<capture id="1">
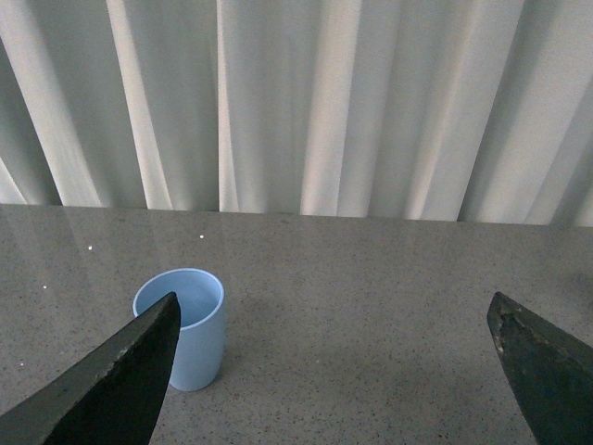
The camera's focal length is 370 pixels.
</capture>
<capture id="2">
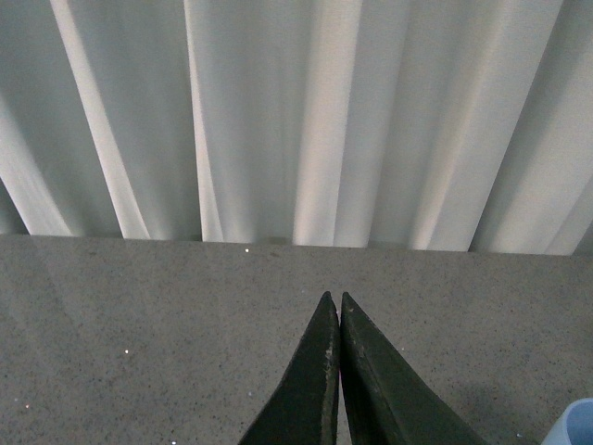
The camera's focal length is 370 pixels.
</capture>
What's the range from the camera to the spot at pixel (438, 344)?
44.7 cm
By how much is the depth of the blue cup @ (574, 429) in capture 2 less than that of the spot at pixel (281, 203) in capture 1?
41.9 cm
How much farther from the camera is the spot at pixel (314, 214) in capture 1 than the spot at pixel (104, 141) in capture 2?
19.4 cm
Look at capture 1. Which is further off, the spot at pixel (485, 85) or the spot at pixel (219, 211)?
the spot at pixel (219, 211)
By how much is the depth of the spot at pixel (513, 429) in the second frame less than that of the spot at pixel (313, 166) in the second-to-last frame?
26.5 cm
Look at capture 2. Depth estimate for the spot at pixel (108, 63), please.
43.4 cm
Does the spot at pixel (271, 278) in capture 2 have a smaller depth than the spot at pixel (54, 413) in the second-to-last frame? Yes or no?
no
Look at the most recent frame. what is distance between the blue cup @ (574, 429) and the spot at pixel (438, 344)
16.9 cm
